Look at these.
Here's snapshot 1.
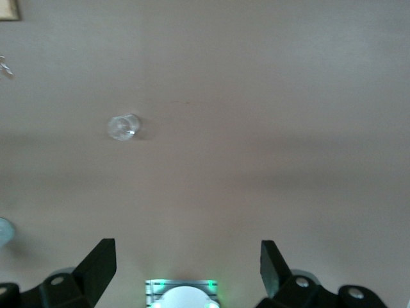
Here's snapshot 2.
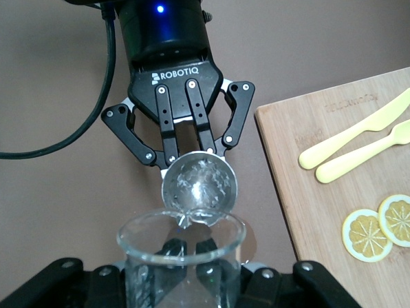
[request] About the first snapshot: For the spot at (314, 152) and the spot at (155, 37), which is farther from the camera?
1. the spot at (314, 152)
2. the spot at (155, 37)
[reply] 1. the spot at (314, 152)
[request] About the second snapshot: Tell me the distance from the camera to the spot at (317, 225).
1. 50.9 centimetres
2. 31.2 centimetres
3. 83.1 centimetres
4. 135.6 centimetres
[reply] 2. 31.2 centimetres
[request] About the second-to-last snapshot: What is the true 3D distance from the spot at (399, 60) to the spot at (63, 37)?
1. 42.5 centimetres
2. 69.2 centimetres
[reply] 2. 69.2 centimetres
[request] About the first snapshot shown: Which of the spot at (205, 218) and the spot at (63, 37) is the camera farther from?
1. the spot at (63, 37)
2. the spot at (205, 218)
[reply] 2. the spot at (205, 218)
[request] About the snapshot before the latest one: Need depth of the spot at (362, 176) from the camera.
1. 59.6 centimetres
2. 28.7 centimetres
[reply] 1. 59.6 centimetres
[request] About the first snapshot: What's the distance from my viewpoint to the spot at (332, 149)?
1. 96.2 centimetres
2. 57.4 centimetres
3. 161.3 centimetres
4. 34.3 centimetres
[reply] 2. 57.4 centimetres
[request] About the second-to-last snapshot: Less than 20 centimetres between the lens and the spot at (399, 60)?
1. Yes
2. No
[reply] 2. No
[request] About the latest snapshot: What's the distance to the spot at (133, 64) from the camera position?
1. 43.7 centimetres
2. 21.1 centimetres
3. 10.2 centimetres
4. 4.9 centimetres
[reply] 2. 21.1 centimetres
